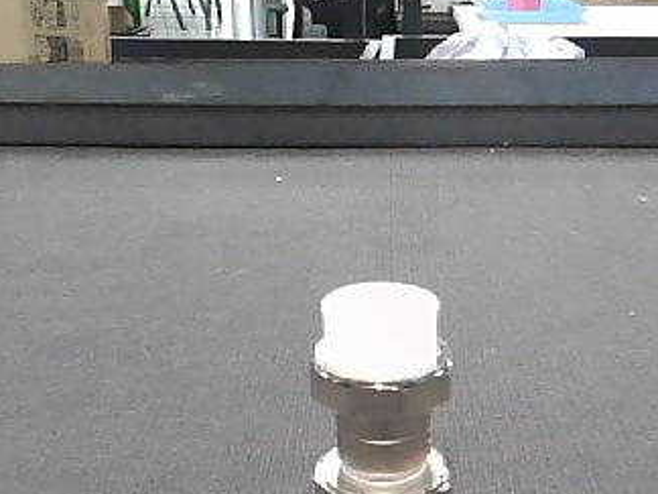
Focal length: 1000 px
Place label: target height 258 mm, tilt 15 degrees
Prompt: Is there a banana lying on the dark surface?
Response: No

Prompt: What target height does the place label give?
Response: 258 mm

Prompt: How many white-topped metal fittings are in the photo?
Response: One

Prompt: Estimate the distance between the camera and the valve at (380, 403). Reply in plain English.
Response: The valve at (380, 403) appears at a camera distance of 29.9 cm.

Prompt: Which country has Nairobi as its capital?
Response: Kenya

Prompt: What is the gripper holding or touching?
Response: Nothing that can be seen

